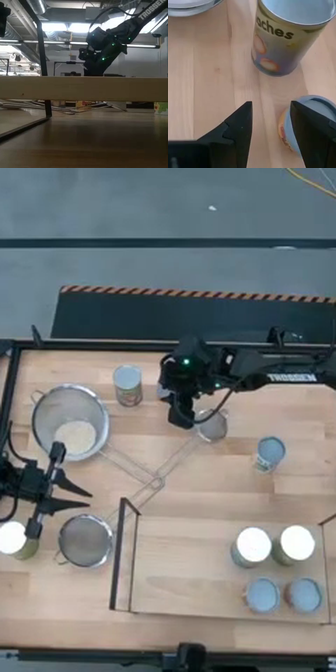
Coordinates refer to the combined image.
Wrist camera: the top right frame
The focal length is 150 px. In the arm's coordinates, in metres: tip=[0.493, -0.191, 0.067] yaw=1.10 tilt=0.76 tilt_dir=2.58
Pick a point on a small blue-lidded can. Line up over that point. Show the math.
Small blue-lidded can: at (326, 110)
Where the gripper would land: (262, 124)
Offset right in the image ≈ 0.066 m
Offset up in the image ≈ 0.012 m
Image right, in the arm's axes = (cos(yaw), sin(yaw)) = (cos(1.10), sin(1.10)) = (0.454, 0.891)
Image up, in the arm's axes = (-sin(yaw), cos(yaw)) = (-0.891, 0.454)
Move = offset right × image right + offset up × image up = 0.066 × (0.454, 0.891) + 0.012 × (-0.891, 0.454) = (0.019, 0.064) m
Goal = tip + move = (0.493, -0.191) + (0.019, 0.064) = (0.512, -0.127) m
Distance to move = √(0.019² + 0.064²) = 0.067 m
Lined up already (within 0.02 m)? 0.067 ≥ 0.02, so no
